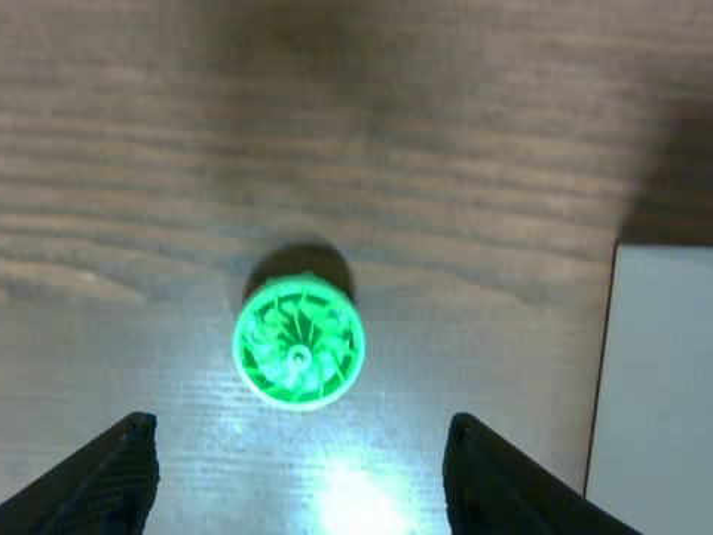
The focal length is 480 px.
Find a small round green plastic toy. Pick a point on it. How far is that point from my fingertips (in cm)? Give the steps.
Where the fingertips would meet: at (289, 439), depth ≈ 9.5 cm
Small round green plastic toy: at (297, 333), depth ≈ 18.2 cm
Ahead = object depth - fingertip depth = 18.2 - 9.5 = 8.7 cm
Right of the fingertips ≈ 0.2 cm
Down from the fingertips ≈ -0.9 cm
Total distance = √(ahead² + right² + down²) = √(8.7² + 0.2² + (-0.9)²) = 8.7 cm
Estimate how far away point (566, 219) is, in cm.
20.1
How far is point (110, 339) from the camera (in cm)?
20.8
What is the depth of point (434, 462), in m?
0.216
